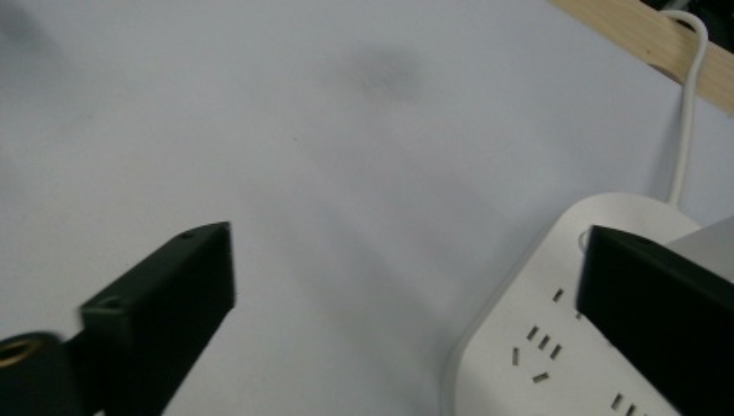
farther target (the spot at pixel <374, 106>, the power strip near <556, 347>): The spot at pixel <374, 106>.
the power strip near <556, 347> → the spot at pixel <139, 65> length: 329 millimetres.
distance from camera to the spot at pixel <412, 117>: 264 millimetres.
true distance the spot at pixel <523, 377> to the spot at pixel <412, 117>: 174 millimetres.
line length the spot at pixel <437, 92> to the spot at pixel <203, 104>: 168 millimetres.
